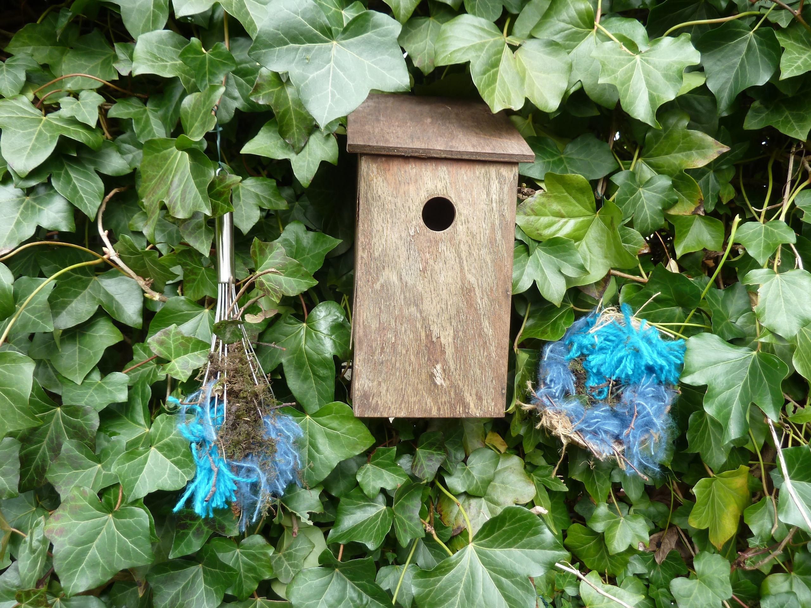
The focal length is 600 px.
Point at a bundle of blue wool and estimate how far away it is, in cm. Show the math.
Location: (610, 388)
Opposite edges: (583, 317), (643, 476)
Size in the image = √((643 − 583)² + (476 − 317)²) = 170 px
Physical size ≈ 15.2 cm
Distance from the camera = focal length × physical size ÷ size in the image = 600 × 15.2 ÷ 170 = 53.6 cm
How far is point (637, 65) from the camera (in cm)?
49.8
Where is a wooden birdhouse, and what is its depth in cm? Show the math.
Location: (434, 255)
Opposite edges: (429, 416), (436, 100)
Size in the image = √((436 − 429)² + (416 − 100)²) = 316 px
Physical size ≈ 25.7 cm
Distance from the camera = focal length × physical size ÷ size in the image = 600 × 25.7 ÷ 316 = 48.8 cm
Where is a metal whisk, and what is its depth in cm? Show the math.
Location: (214, 413)
Opposite edges: (219, 169), (243, 529)
Size in the image = √((243 − 219)² + (529 − 169)²) = 361 px
Physical size ≈ 28.8 cm
Distance from the camera = focal length × physical size ÷ size in the image = 600 × 28.8 ÷ 361 = 47.9 cm
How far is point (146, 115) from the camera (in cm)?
53.1
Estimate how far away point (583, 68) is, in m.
0.524
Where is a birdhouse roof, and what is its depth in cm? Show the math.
Location: (434, 129)
Opposite edges: (348, 121), (523, 139)
Size in the image = √((523 − 348)² + (139 − 121)²) = 176 px
Physical size ≈ 14.5 cm
Distance from the camera = focal length × physical size ÷ size in the image = 600 × 14.5 ÷ 176 = 49.4 cm
